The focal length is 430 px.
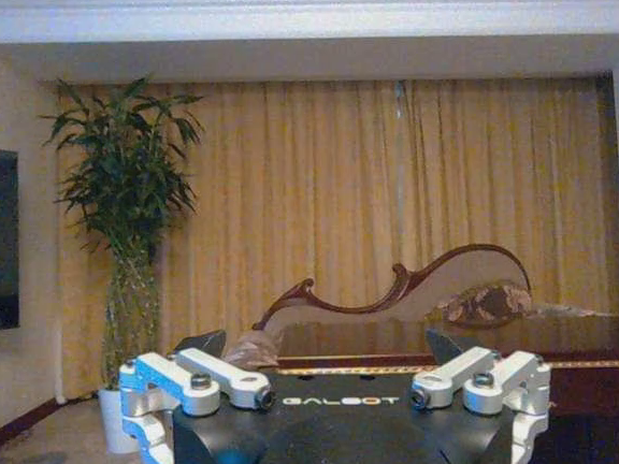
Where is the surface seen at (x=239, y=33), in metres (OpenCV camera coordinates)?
(-0.392, -1.104, 2.360)

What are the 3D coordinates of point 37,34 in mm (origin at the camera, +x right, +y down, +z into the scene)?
(-1513, -1096, 2335)

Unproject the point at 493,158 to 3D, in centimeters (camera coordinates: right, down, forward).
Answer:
(137.2, -54.8, 316.3)

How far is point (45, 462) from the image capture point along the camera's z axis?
2.168 metres

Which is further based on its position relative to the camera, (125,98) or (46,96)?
(46,96)

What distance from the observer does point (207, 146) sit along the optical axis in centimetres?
308.7

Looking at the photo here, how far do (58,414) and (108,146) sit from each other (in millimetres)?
1862

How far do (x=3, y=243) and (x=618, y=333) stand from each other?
2.599 m

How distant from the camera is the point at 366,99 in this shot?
10.309 ft

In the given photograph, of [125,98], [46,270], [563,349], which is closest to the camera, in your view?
[563,349]

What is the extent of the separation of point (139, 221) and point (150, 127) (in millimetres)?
585

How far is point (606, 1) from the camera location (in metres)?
2.389

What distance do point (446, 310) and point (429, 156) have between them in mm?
1319

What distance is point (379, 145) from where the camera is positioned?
10.206 feet

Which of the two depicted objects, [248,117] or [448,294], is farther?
[248,117]

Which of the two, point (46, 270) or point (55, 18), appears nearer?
point (55, 18)

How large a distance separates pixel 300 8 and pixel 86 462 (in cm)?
270.2

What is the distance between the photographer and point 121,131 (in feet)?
8.232

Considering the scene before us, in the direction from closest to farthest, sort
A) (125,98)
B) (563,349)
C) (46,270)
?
1. (563,349)
2. (125,98)
3. (46,270)

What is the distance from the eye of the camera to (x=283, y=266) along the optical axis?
3058mm

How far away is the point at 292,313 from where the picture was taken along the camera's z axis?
2.478 m

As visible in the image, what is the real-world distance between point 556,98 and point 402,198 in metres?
1.412

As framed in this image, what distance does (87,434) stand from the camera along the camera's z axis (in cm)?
246.4
